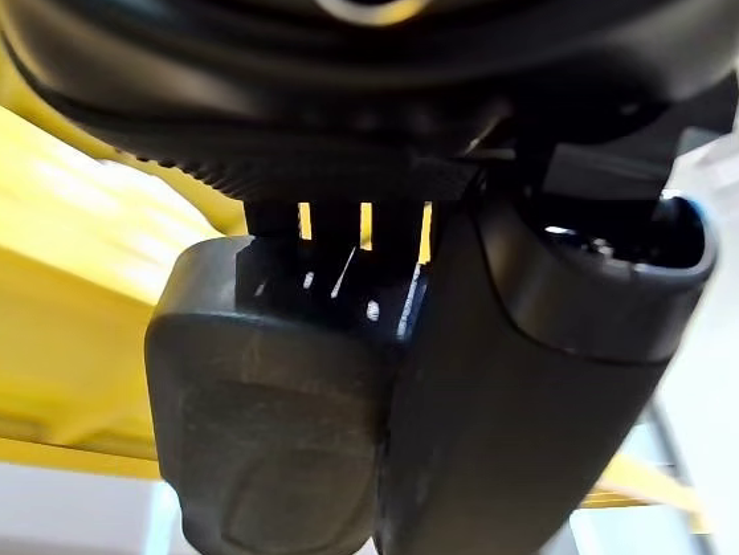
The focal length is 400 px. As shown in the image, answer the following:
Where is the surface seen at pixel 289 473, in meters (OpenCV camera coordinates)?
(-0.021, 0.050, 0.103)

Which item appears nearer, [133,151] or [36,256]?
[133,151]

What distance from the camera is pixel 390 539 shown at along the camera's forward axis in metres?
0.092

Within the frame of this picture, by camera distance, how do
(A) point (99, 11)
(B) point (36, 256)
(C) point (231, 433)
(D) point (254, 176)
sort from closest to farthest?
(A) point (99, 11) → (D) point (254, 176) → (C) point (231, 433) → (B) point (36, 256)

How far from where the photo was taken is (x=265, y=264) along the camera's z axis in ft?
0.321

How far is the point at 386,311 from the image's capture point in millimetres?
93

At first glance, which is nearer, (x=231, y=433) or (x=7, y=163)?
(x=231, y=433)

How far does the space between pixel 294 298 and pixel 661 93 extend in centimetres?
7.4

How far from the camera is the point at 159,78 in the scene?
0.052m

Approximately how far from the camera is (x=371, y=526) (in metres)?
0.107

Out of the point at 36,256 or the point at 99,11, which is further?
the point at 36,256

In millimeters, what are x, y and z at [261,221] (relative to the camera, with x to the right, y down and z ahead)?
(-27, -14, 102)

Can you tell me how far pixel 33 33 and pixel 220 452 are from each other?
0.298 feet

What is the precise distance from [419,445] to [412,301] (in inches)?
1.26

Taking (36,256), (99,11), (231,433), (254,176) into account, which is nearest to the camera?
(99,11)

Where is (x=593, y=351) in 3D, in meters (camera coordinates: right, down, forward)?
(0.034, 0.011, 0.062)

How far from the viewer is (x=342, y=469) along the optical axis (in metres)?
0.101

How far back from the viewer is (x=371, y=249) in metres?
0.105

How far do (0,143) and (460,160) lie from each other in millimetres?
199

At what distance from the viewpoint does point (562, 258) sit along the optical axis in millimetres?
56

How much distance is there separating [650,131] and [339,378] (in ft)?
0.235

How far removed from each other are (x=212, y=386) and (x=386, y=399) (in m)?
0.041

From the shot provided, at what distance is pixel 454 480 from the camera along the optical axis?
7.7 cm
